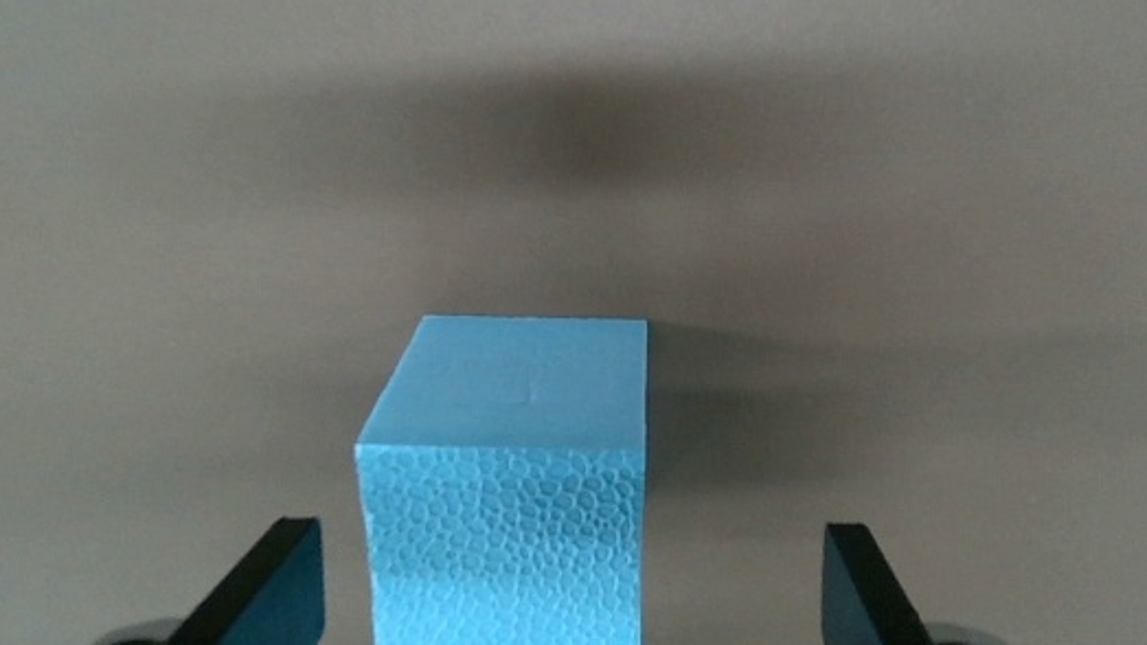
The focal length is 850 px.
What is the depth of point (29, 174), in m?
0.21
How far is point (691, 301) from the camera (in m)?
0.22
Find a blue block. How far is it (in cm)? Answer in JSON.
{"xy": [503, 439], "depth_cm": 17.3}
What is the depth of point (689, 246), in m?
0.22
